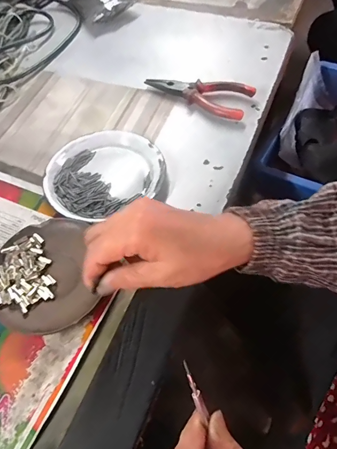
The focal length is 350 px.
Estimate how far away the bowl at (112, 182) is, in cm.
40.0
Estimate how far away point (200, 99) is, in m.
0.461
